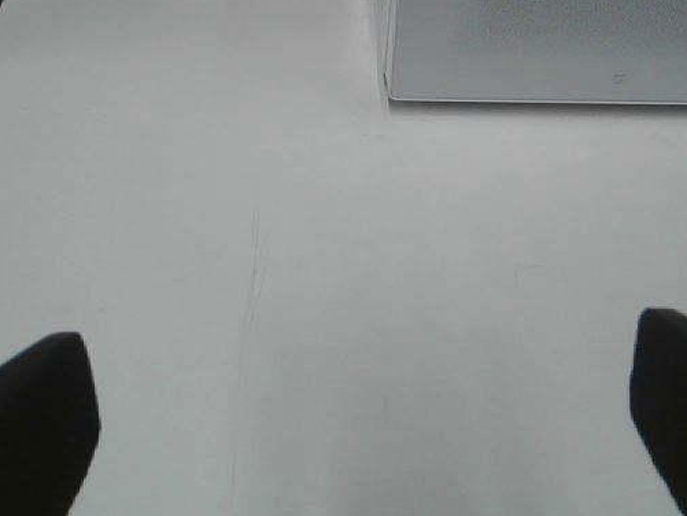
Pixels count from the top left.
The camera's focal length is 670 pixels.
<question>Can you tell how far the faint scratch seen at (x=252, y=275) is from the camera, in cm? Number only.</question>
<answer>45.7</answer>
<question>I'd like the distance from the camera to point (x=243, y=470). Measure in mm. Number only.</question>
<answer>380</answer>
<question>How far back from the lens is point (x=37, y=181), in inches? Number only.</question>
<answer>20.1</answer>
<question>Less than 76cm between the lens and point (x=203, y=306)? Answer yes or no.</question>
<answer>yes</answer>
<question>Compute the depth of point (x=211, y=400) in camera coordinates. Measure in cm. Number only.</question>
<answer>40.5</answer>
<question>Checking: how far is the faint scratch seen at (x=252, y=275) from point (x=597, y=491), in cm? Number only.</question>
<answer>24.2</answer>
